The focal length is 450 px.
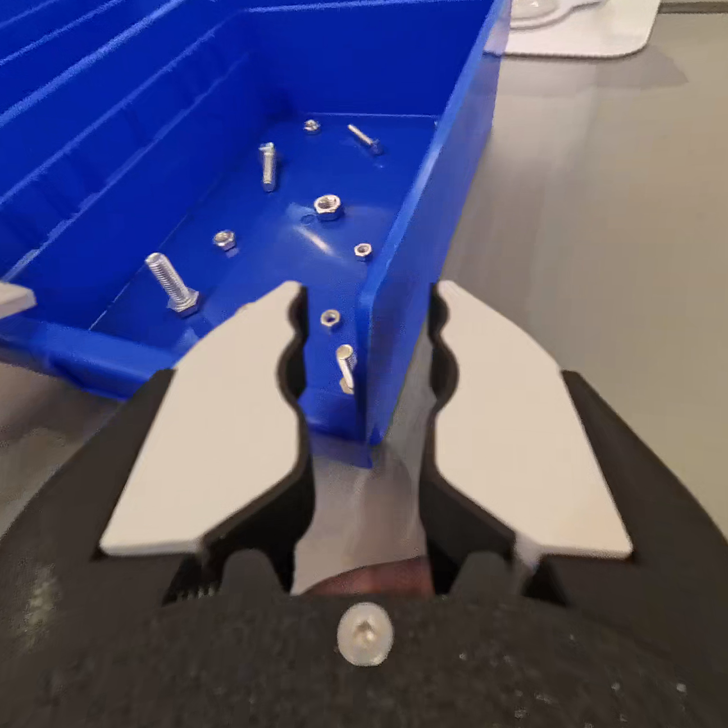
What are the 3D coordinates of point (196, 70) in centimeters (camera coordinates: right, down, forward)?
(-11.3, -19.9, 29.0)

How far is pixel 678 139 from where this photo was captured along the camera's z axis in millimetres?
272

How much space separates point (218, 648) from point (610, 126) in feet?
1.176

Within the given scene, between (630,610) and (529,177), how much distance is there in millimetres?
274

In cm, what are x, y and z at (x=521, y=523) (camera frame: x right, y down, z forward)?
(2.3, 2.2, 6.6)

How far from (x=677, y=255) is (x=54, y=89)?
0.327 meters

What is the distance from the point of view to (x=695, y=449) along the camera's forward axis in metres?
0.173

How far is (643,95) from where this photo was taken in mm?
304

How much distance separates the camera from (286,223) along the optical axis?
0.938 ft

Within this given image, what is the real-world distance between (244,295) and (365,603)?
22.3 cm

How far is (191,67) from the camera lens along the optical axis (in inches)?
11.22

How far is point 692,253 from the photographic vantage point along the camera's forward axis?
222mm

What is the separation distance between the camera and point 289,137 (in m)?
0.345

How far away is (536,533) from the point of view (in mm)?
65

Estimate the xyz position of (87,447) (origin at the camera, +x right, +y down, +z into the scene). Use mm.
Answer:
(-46, 13, 77)

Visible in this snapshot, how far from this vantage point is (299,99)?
0.351m
